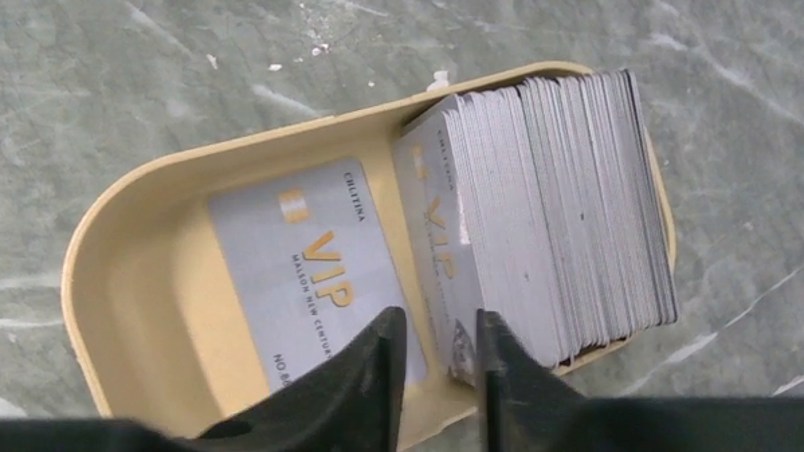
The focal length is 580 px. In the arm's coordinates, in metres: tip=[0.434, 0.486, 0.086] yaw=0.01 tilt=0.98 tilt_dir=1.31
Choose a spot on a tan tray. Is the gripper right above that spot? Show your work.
Tan tray: pixel (99, 238)
Going straight down, the gripper lands at: (375, 308)
Gap right in the image ≈ -0.085 m
Gap up in the image ≈ 0.022 m
Image right, in the arm's axes = (cos(yaw), sin(yaw)) = (cos(0.01), sin(0.01)) = (1.000, 0.010)
Image up, in the arm's axes = (-sin(yaw), cos(yaw)) = (-0.010, 1.000)
Move = gap right × image right + gap up × image up = -0.085 × (1.000, 0.010) + 0.022 × (-0.010, 1.000) = (-0.085, 0.021) m
Goal = tip + move = (0.434, 0.486) + (-0.085, 0.021) = (0.349, 0.507) m
Length of the move = √((-0.085)² + 0.021²) = 0.088 m
Lined up (within 0.02 m)? 0.088 ≥ 0.02, so no
